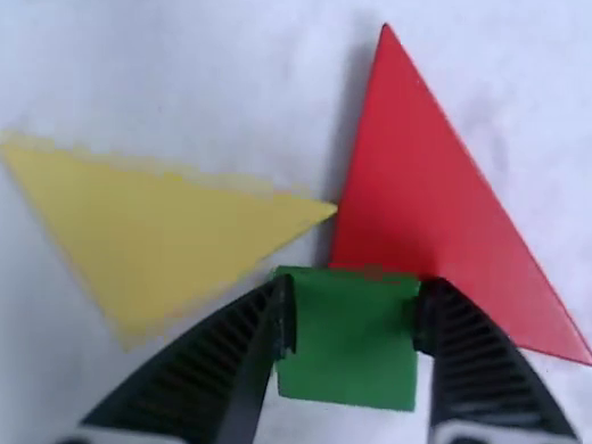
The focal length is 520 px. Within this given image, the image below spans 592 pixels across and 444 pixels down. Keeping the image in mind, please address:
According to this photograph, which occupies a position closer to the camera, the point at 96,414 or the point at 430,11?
the point at 96,414

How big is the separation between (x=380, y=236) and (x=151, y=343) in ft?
0.28

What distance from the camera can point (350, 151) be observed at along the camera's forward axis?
15.1 centimetres

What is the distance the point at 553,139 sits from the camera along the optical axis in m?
0.14

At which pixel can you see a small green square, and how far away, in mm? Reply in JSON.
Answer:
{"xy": [350, 346], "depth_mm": 139}

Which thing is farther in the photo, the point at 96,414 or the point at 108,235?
the point at 108,235

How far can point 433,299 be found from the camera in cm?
12.0

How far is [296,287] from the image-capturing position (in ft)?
0.45

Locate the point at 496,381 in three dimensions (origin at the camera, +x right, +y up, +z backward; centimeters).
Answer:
(3.5, -2.8, -9.2)

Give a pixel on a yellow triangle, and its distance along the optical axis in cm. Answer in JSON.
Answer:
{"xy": [151, 231], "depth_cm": 16.6}

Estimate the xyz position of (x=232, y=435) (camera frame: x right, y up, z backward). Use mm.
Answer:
(-11, -36, -91)

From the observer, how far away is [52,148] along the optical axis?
0.541ft

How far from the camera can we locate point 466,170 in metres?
0.14

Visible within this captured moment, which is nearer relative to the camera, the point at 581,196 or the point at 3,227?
the point at 581,196

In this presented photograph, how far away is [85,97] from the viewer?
159 mm

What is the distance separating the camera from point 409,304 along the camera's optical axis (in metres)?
0.13

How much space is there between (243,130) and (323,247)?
43 millimetres

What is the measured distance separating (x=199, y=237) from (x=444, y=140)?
79 millimetres

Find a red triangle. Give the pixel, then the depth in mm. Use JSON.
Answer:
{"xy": [435, 210], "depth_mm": 145}

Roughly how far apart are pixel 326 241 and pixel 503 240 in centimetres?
5.1
